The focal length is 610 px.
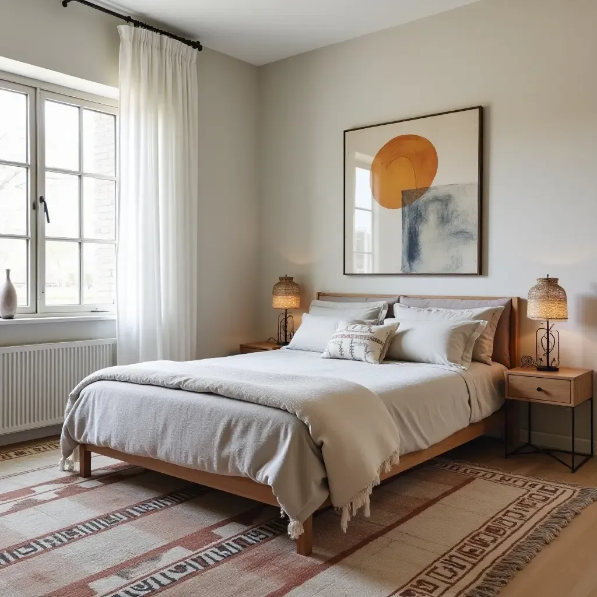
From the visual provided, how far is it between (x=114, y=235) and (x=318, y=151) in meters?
1.75

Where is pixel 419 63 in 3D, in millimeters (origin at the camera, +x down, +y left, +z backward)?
(-1682, -865, -4379)

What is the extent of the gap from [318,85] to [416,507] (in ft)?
11.3

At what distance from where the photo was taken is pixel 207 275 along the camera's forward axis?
496 cm

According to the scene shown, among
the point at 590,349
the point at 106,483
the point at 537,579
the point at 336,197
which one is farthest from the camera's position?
the point at 336,197

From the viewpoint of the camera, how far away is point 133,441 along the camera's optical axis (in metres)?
2.89

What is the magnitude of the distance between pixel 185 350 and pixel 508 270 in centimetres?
237

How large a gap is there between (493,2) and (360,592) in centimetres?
368

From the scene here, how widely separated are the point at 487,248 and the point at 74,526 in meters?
2.96

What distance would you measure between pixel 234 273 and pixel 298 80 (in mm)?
1695

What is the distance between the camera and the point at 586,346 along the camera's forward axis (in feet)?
12.2

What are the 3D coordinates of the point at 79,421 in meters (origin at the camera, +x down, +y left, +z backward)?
(0.64, 1.14, -3.18)

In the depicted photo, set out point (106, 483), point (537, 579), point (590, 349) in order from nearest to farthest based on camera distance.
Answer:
point (537, 579), point (106, 483), point (590, 349)

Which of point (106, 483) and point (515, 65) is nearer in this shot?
point (106, 483)

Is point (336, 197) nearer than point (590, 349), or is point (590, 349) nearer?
point (590, 349)

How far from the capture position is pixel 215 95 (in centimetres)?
500

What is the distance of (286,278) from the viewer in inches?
196

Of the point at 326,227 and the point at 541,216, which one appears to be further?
the point at 326,227

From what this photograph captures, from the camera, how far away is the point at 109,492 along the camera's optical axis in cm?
299

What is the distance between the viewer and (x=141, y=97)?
170 inches

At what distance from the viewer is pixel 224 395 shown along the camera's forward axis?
2643 mm

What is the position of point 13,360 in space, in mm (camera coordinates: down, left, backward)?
(379, 1758, -3771)

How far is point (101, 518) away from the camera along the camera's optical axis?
2.67 metres
